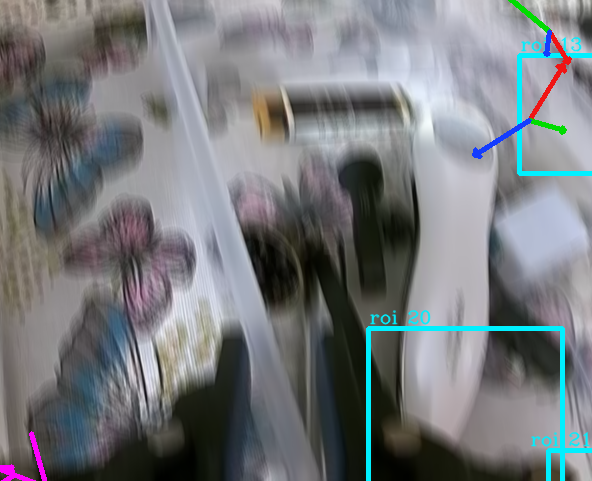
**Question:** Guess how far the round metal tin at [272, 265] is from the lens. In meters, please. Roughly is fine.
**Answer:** ~0.18 metres

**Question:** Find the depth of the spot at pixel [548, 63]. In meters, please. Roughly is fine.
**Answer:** ~0.17 metres

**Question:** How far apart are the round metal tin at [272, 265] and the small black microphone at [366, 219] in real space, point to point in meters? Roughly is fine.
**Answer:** ~0.04 metres

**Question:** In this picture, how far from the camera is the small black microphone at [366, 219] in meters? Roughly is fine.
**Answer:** ~0.19 metres

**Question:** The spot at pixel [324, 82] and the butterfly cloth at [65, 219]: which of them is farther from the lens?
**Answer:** the spot at pixel [324, 82]

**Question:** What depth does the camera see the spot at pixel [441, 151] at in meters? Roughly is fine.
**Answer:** ~0.18 metres

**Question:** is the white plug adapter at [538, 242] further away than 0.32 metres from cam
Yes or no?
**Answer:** no

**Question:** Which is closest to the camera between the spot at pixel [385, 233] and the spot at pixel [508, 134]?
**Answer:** the spot at pixel [385, 233]

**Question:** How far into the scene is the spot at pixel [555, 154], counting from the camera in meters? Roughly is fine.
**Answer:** ~0.20 metres

